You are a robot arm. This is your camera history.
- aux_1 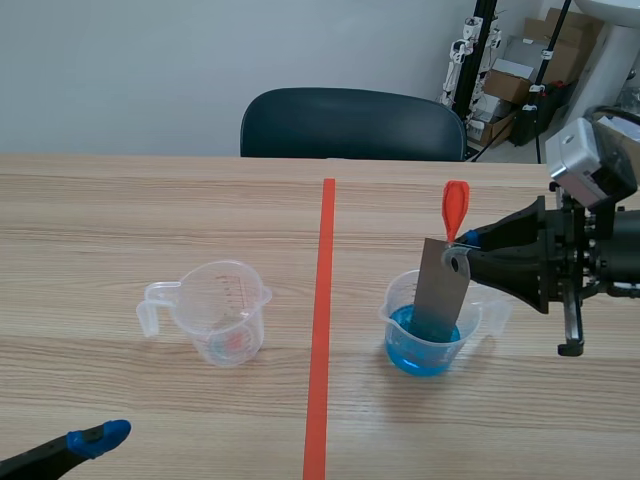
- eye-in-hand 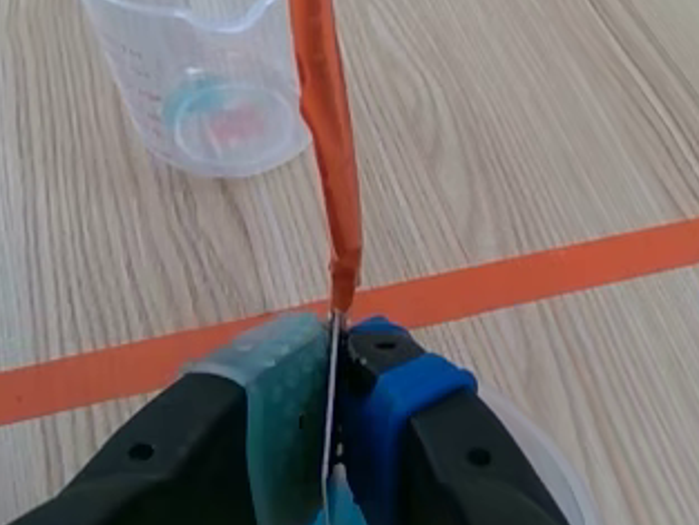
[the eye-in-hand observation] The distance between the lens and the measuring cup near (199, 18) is 26.6 centimeters.
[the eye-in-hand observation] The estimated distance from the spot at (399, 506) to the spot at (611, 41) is 33.4 centimeters.
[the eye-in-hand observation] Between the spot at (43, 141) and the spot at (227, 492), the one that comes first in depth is the spot at (227, 492).
